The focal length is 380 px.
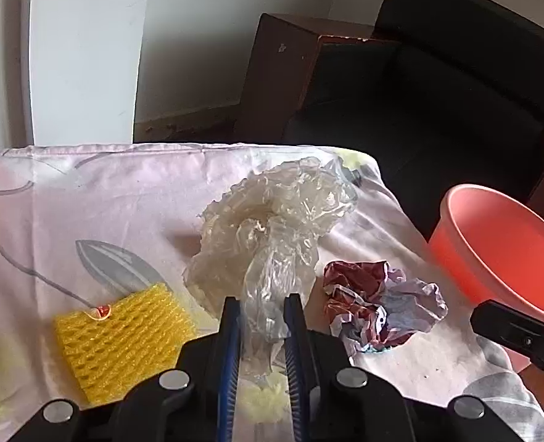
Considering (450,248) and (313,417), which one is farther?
(450,248)

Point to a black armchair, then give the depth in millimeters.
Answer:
[451,97], 1019 millimeters

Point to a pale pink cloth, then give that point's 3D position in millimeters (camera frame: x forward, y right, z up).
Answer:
(32, 238), at (245, -180, -14)

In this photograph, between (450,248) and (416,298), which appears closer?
(416,298)

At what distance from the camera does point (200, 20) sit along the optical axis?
43.66 inches

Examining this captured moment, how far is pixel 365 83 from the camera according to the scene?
3.456 ft

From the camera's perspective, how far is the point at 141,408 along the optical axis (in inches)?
2.68

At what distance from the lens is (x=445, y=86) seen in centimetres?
102.5

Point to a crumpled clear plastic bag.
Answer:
(276, 219)

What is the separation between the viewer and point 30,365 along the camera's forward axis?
0.18 meters

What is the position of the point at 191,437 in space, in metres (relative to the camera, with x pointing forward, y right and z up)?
(0.064, -0.015, -0.042)

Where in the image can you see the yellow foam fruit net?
[121, 339]

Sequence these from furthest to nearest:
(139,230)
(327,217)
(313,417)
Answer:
(139,230), (327,217), (313,417)

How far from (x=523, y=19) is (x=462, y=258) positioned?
3.718 feet

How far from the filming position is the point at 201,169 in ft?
1.15

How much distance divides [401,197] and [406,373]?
530mm

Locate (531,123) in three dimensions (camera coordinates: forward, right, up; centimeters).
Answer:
(90.1, 76.6, 28.1)

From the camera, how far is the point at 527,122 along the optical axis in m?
0.91

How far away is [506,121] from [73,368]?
3.811ft

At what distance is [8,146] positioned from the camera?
77.0 centimetres

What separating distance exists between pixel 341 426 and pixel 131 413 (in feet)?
0.14
